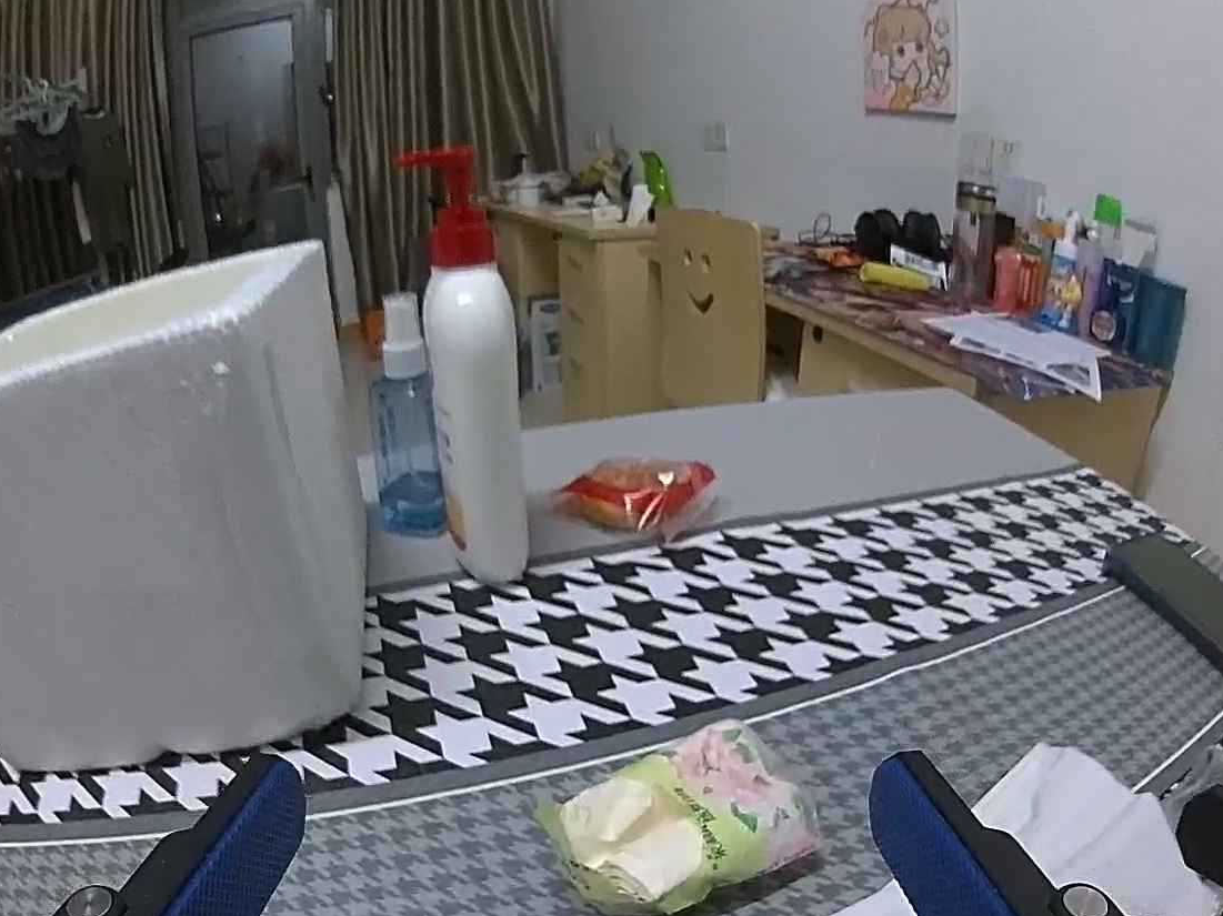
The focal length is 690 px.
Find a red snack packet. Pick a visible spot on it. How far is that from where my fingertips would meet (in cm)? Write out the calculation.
Where the fingertips would meet: at (583, 735), depth ≈ 13.1 cm
Red snack packet: at (625, 493), depth ≈ 36.1 cm
Ahead = object depth − fingertip depth = 36.1 − 13.1 = 23.0 cm
Right of the fingertips ≈ 2.2 cm
Down from the fingertips ≈ -6.9 cm
Distance = √(ahead² + right² + down²) = √(23.0² + 2.2² + (-6.9)²) = 24.1 cm
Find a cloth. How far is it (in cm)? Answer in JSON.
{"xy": [1070, 814], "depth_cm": 16.6}
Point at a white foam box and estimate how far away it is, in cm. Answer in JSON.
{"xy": [113, 513], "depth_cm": 16.9}
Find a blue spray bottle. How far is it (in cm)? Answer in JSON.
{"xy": [410, 489], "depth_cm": 35.7}
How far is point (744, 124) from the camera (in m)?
1.757
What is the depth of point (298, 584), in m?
0.204
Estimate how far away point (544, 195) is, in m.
2.496
